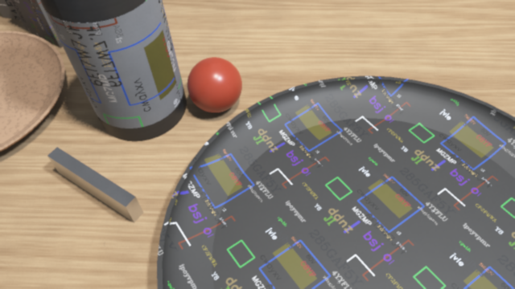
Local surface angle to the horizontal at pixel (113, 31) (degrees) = 90
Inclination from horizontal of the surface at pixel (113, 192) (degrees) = 1
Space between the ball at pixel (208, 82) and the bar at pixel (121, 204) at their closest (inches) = 3.2
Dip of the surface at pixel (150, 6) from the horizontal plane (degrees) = 90
